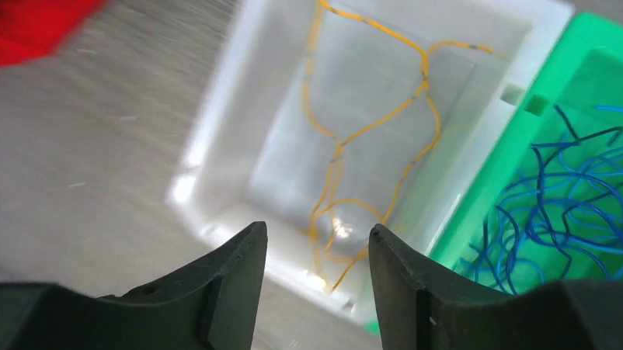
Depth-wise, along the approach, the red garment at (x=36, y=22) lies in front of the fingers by 15.9 centimetres.
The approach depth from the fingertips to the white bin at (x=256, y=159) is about 8.5 centimetres.
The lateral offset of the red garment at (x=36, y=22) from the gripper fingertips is 19.7 centimetres left.
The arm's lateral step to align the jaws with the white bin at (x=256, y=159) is 4.2 centimetres left.
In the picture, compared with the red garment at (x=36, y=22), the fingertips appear lower.
